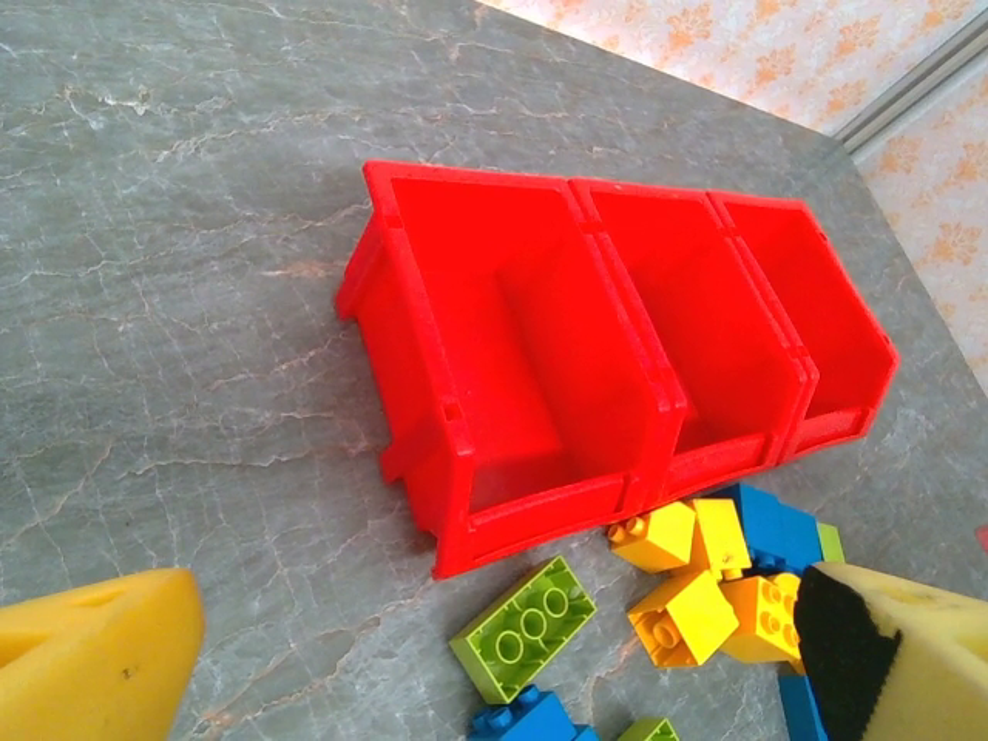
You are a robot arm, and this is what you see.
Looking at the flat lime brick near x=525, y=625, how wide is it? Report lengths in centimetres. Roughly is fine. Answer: 3
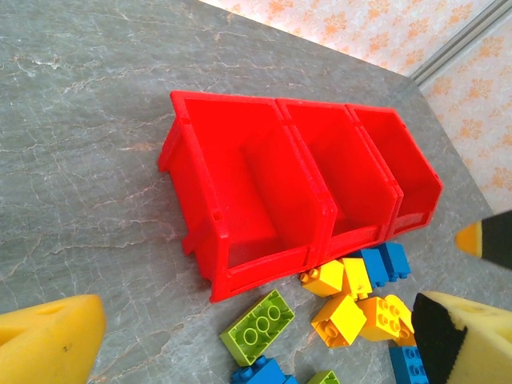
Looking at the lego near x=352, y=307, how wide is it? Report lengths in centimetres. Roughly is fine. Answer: 5
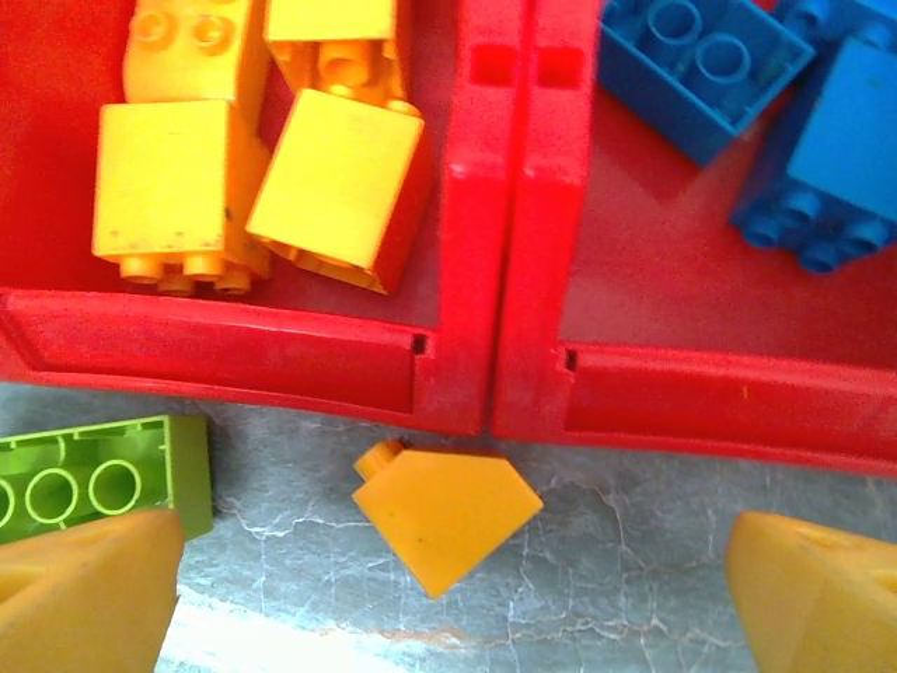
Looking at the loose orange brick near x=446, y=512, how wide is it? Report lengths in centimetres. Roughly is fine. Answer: 3
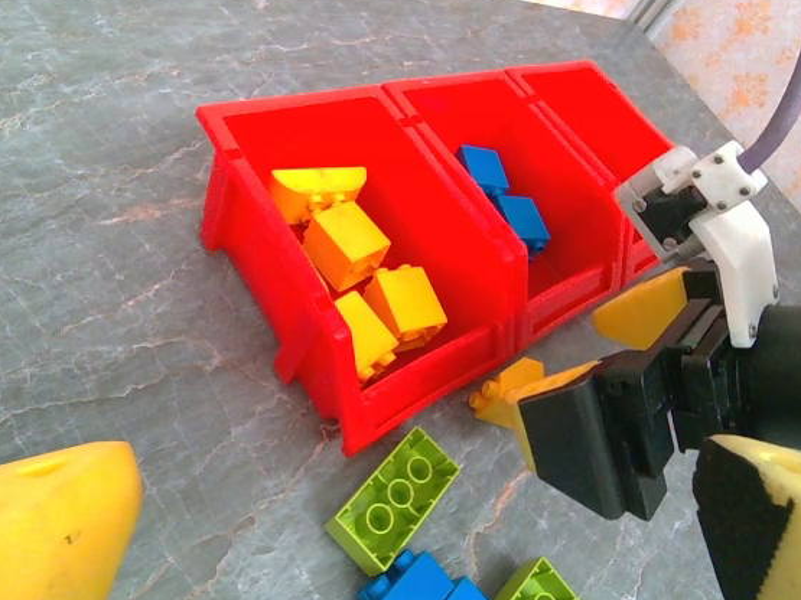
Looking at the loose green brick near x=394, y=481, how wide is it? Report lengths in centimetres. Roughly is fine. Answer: 3
